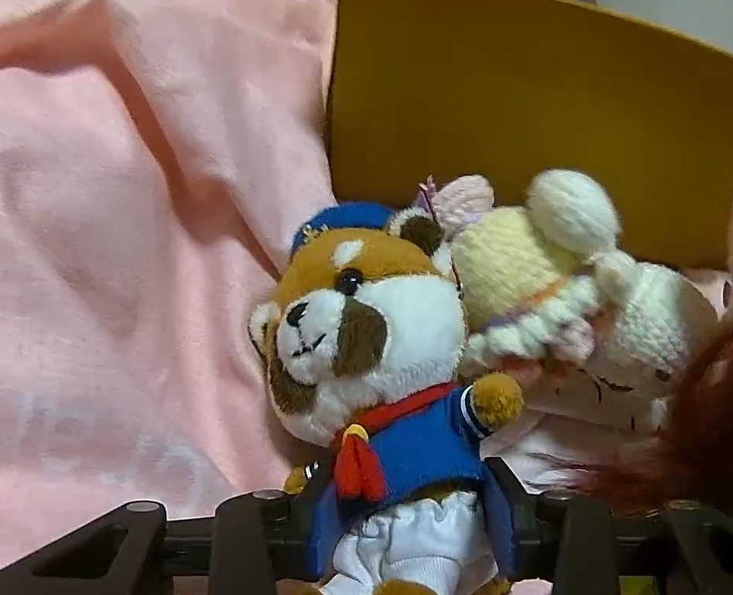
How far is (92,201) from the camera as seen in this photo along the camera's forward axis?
15.3 centimetres

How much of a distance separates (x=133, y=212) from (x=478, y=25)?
0.429ft

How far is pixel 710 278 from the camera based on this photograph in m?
0.24

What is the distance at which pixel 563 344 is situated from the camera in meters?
0.17

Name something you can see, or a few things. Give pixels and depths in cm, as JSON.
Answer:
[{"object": "box", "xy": [569, 96], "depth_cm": 20.0}, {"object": "red panda plush", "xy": [369, 328], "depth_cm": 14.6}, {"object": "cream crochet bunny", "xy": [569, 251], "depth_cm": 17.8}, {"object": "rumpled pink blanket", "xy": [29, 204], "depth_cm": 13.4}]

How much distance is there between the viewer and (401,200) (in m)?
0.26

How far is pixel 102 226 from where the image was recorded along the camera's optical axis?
0.16 m

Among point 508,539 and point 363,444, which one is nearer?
point 508,539

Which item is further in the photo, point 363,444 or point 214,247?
point 214,247

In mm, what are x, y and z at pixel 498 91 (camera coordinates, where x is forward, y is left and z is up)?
(205, -48, 78)

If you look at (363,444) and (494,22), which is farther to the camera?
(494,22)

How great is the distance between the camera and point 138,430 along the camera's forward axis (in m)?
0.14

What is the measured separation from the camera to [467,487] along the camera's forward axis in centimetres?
13.1

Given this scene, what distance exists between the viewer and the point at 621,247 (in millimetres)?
258

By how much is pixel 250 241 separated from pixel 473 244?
76mm

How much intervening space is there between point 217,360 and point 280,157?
77 millimetres

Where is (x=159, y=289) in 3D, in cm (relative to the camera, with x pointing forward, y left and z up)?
(17.9, 6.7, 0.3)

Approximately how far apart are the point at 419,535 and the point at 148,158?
0.14 meters
